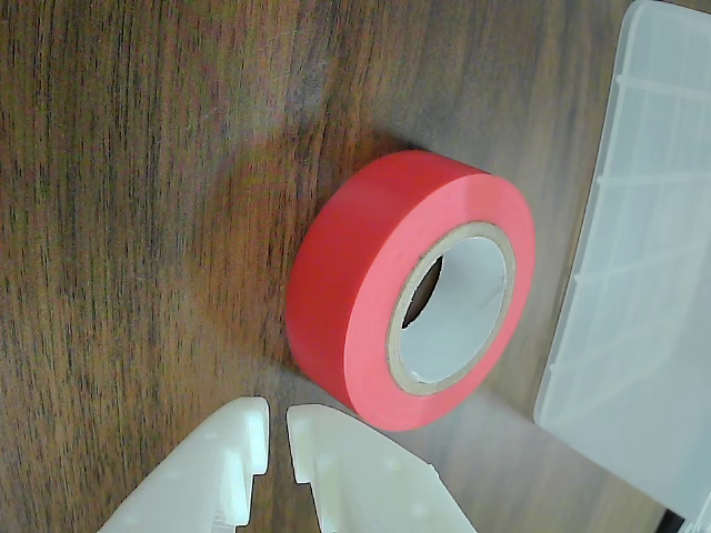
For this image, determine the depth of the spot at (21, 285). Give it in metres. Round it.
0.11 metres

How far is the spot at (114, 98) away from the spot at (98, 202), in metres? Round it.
0.03 metres

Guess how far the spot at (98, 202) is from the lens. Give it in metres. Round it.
0.11 metres

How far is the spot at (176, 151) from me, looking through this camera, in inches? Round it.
5 inches

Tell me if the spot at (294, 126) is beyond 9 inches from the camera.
no

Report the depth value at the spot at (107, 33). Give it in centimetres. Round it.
10 centimetres

